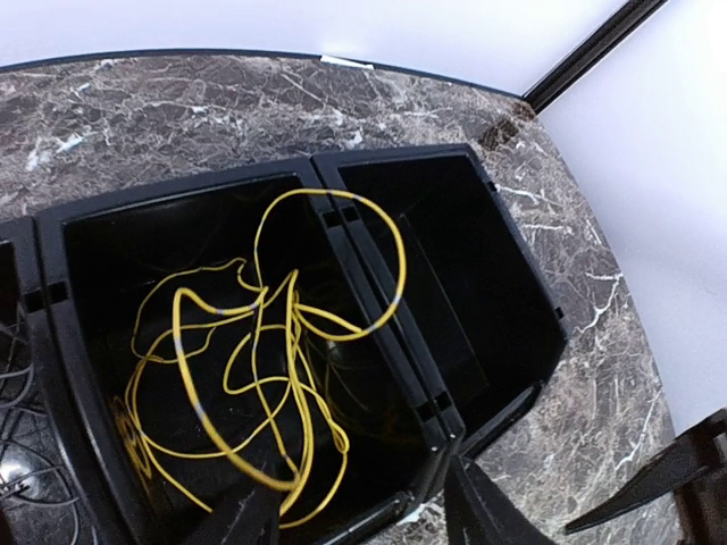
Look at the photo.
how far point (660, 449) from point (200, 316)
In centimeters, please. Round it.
About 54 cm.
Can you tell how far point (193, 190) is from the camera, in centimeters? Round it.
About 14 cm.
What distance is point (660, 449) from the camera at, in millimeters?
About 359 mm.
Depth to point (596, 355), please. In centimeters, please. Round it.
About 35 cm.
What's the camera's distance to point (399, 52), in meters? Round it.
About 0.40 m.
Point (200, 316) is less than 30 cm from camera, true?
Yes.
